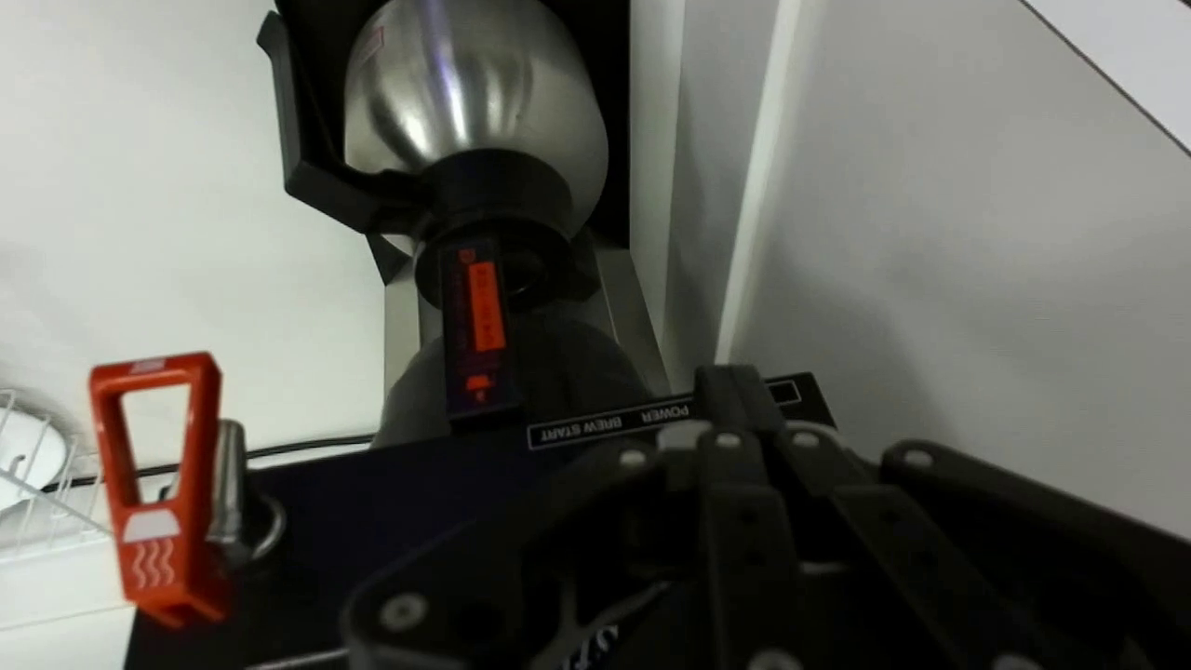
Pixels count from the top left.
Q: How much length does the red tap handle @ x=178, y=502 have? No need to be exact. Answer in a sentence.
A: The true length of the red tap handle @ x=178, y=502, not its pixel size, is 66 mm.
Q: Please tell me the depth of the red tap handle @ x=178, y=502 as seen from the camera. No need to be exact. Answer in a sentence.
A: In this image, the depth of the red tap handle @ x=178, y=502 is roughly 156 mm.
